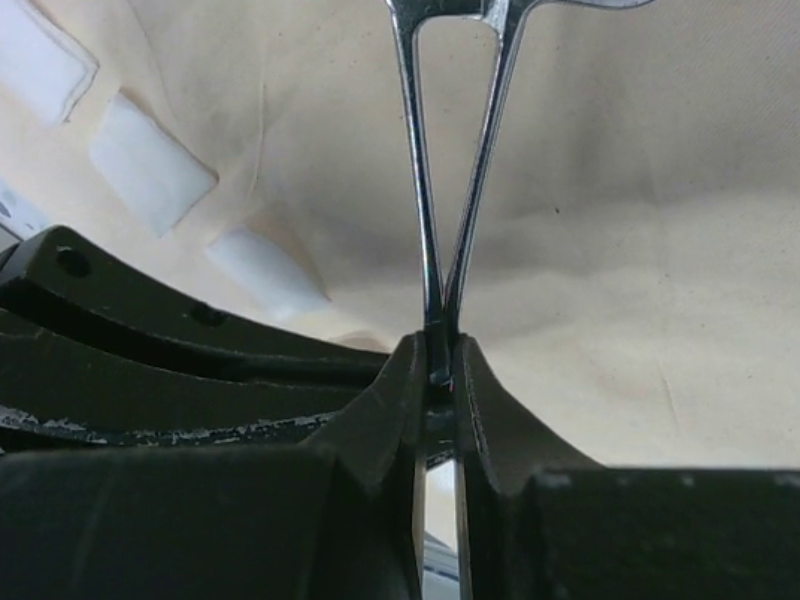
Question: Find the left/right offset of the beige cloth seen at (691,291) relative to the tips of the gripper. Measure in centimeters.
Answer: right 6.7

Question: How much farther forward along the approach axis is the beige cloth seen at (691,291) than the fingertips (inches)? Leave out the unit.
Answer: 0.6

